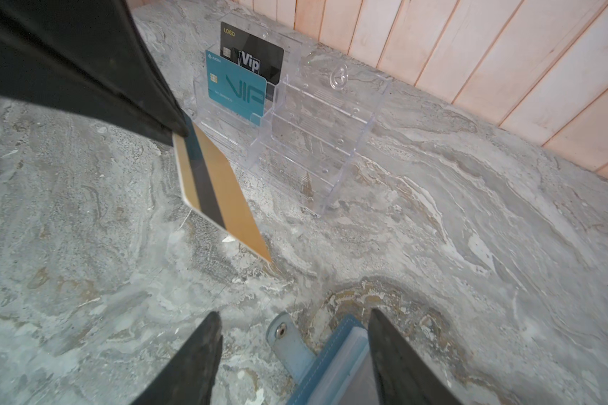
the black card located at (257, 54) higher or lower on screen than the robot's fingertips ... higher
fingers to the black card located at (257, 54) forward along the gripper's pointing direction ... 229 mm
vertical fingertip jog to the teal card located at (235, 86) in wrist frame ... up: 60 mm
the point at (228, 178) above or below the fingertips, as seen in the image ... above
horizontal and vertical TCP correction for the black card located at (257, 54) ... left: 36 mm and up: 90 mm
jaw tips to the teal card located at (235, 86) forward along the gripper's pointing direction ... 230 mm
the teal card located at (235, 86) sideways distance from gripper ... left: 62 mm
